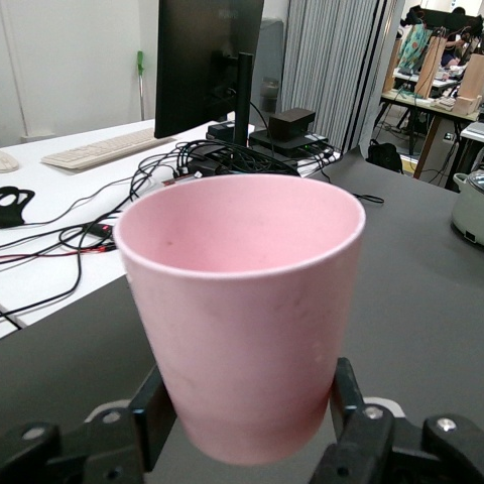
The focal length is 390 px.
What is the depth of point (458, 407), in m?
0.553
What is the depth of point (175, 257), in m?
0.131
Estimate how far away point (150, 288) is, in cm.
8.9
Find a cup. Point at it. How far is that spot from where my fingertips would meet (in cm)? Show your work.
Where the fingertips would meet: pixel (255, 394), depth ≈ 16.4 cm
Cup: pixel (241, 261), depth ≈ 14.9 cm
Ahead = object depth - fingertip depth = 14.9 - 16.4 = -1.5 cm
Right of the fingertips ≈ -0.4 cm
Down from the fingertips ≈ -5.6 cm
Distance = sqrt(ahead^2 + right^2 + down^2) = sqrt((-1.5)^2 + (-0.4)^2 + (-5.6)^2) = 5.8 cm
